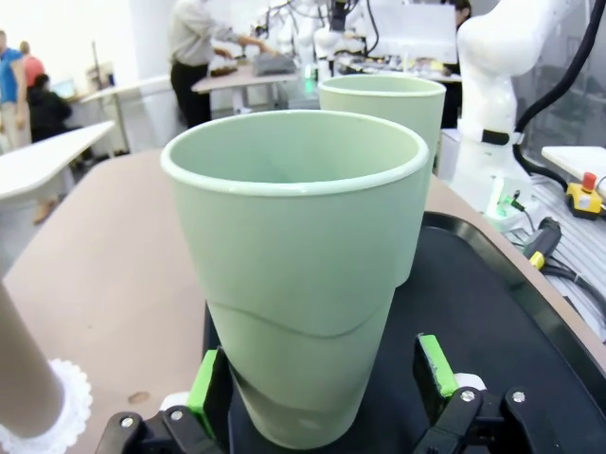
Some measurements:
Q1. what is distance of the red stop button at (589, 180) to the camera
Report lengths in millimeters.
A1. About 582 mm

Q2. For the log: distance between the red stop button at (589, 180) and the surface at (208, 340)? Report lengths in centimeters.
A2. About 82.4 cm

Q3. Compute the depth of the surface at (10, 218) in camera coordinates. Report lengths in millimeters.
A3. About 2540 mm

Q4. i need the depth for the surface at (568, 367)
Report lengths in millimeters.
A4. About 182 mm

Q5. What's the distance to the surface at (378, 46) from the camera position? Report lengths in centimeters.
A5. About 194.8 cm

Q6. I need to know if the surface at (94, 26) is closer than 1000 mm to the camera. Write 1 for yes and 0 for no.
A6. 0

